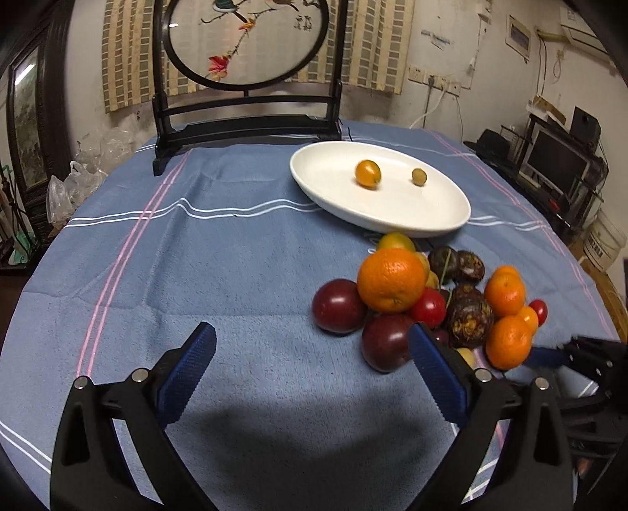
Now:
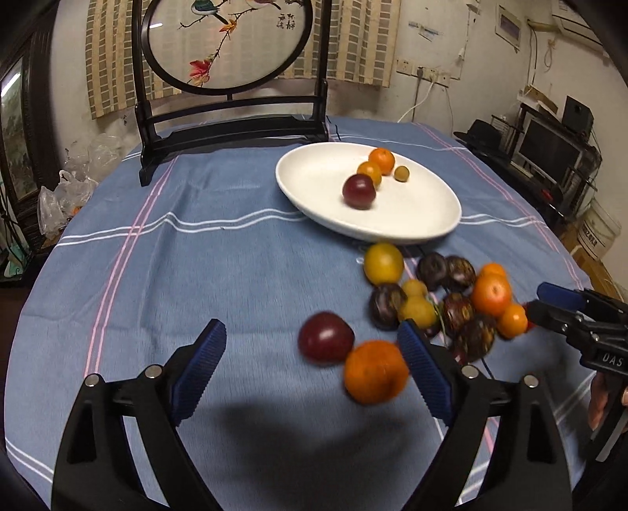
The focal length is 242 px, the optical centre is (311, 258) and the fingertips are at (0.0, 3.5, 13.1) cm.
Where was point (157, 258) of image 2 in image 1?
[168, 240]
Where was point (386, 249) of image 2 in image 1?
[398, 238]
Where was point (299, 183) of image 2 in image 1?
[313, 176]
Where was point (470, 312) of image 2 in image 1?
[481, 303]
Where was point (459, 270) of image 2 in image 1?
[468, 264]
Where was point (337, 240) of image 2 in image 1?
[350, 231]
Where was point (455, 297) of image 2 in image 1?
[467, 288]
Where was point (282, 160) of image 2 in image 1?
[297, 154]
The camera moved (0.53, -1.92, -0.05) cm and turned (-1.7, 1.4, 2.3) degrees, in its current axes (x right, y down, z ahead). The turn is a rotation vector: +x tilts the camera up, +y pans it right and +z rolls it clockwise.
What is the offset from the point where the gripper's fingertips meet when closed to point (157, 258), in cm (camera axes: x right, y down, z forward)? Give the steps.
Same point in image 1: (168, 240)
Lens distortion: too large to triangulate
Depth ≈ 21.2 cm
Right of the camera ≈ -15.8 cm
Down from the camera ≈ 0.0 cm
From the fingertips = (right, down, depth) - fingertips = (-15.8, 0.0, 21.2) - (0.0, 3.5, 13.1) = (-15.8, -3.5, 8.1) cm
Between the fingers? no
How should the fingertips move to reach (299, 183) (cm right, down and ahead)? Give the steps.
Same point in image 1: (313, 176)
Lens distortion: small
Corrected for the turn = (313, 176) rotated by (1.7, -1.4, -2.3) degrees = (304, 168)
Disparity in y = 168 - 183 = -15 px
Pixels from centre = 168 - 258 = -90 px
Depth = (focal length × move down - pixels from centre × move ahead) / disparity = (242 × (-1.92) - (-90) × (-0.05)) / (-15) = (-464.64 - 4.5) / (-15) = -469.14 / (-15) = 31.3 cm
Right of the camera ≈ -1.6 cm
Down from the camera ≈ -10.0 cm
From the fingertips = (right, down, depth) - fingertips = (-1.6, -10.0, 31.3) - (0.0, 3.5, 13.1) = (-1.6, -13.5, 18.2) cm
Between the fingers? no
